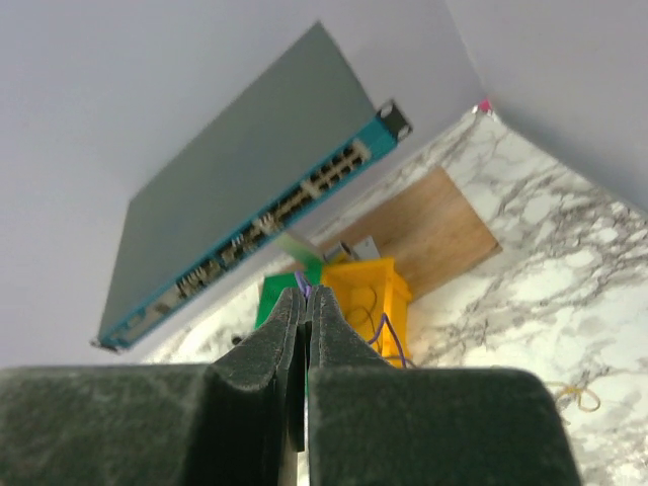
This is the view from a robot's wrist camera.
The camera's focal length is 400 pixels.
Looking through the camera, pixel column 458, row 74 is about 735mm away.
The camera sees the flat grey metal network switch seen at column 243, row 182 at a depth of 460mm.
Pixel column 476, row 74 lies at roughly 743mm from the camera.
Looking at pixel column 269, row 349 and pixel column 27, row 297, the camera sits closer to pixel column 269, row 349.
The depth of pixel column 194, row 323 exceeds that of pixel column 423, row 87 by 200mm.
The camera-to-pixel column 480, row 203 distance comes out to 643mm.
